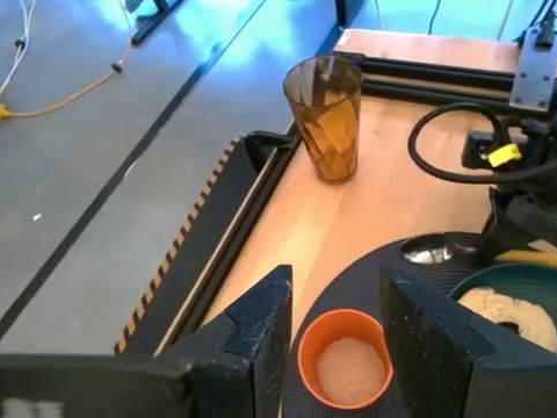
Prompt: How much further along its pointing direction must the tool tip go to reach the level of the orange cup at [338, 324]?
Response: 20.1 cm

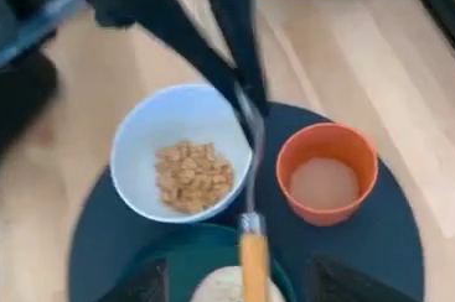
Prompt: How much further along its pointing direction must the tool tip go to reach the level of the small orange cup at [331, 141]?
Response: 26.4 cm

